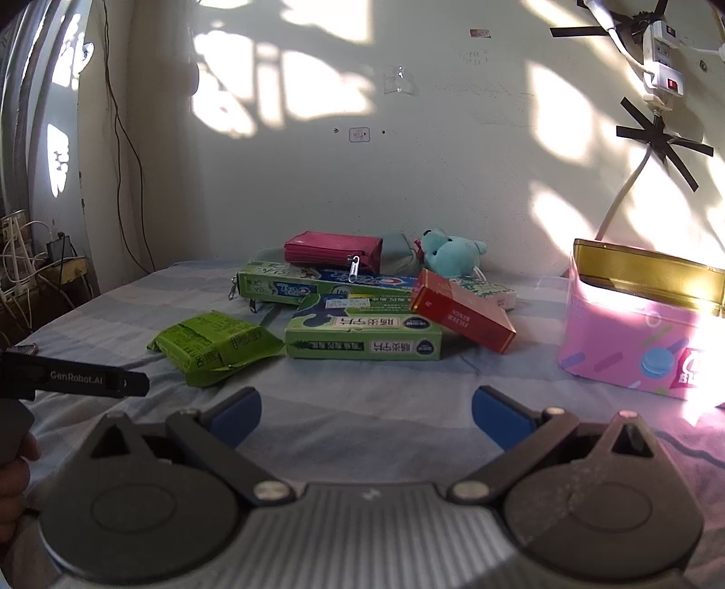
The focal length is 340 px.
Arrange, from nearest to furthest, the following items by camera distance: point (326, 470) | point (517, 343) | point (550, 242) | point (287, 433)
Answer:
point (326, 470)
point (287, 433)
point (517, 343)
point (550, 242)

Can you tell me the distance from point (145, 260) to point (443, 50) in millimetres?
750

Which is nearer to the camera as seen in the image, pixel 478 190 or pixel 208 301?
pixel 208 301

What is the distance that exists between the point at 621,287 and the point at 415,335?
15.16 inches

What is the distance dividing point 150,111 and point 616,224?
92.7cm

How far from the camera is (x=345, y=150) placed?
48.5 centimetres

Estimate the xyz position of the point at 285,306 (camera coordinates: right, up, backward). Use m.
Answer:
(-0.098, 0.008, -0.377)

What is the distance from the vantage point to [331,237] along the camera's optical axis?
0.379 m

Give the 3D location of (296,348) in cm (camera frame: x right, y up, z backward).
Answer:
(-5.9, -2.8, -26.3)

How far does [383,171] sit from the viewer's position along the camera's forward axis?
486 mm

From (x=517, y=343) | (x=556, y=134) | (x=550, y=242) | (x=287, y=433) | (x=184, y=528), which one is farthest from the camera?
(x=550, y=242)

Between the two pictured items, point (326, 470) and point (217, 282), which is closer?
point (326, 470)

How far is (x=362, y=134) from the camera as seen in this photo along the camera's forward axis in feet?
1.537

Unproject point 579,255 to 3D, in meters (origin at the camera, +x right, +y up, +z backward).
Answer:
(0.314, 0.087, -0.432)

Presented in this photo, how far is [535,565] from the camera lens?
3.5 centimetres

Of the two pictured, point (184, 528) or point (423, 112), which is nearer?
point (184, 528)

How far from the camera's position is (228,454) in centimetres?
6.7

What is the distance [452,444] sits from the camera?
175 mm

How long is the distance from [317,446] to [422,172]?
1.394ft

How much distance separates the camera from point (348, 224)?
0.534 m

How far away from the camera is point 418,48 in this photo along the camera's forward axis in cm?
39.0

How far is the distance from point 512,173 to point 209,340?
0.451 meters

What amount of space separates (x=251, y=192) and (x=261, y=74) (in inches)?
8.69
